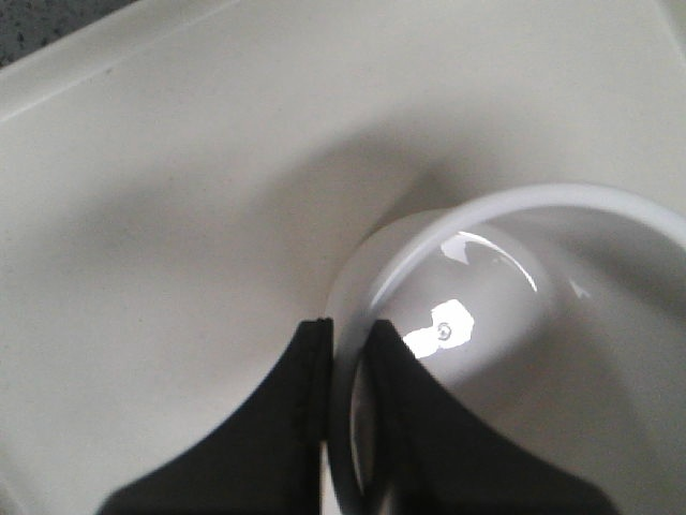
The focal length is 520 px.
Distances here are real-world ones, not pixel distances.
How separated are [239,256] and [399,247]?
85 mm

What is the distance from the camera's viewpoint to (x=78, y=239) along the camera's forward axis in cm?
16.8

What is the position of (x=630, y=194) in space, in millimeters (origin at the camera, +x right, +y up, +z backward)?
(57, 8, -106)

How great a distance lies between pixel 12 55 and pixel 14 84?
1.3 centimetres

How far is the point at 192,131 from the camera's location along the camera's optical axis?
0.566 ft

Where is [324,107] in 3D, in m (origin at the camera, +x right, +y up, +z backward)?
(-0.007, 0.043, -0.180)

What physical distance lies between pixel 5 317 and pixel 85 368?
2.9 centimetres

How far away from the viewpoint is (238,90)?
0.175 meters

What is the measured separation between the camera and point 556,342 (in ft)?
0.564

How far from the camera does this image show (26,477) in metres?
0.166

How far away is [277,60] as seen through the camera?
0.177m

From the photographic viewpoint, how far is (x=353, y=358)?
0.338 ft

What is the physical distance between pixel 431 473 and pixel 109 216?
141 mm

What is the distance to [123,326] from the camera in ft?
0.559

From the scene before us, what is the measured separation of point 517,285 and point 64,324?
14.7 cm

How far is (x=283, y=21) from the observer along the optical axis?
0.177 meters

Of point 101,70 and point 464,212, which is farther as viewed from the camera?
point 101,70

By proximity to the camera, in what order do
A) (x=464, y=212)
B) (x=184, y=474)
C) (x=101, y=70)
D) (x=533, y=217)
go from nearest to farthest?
(x=184, y=474), (x=464, y=212), (x=533, y=217), (x=101, y=70)

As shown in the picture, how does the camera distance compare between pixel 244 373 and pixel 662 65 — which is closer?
pixel 244 373

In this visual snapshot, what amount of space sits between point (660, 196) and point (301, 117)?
0.139 m

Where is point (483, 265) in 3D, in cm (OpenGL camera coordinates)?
(4.7, -1.1, -17.7)

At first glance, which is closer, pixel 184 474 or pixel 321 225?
pixel 184 474

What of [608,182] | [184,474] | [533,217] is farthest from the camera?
[608,182]
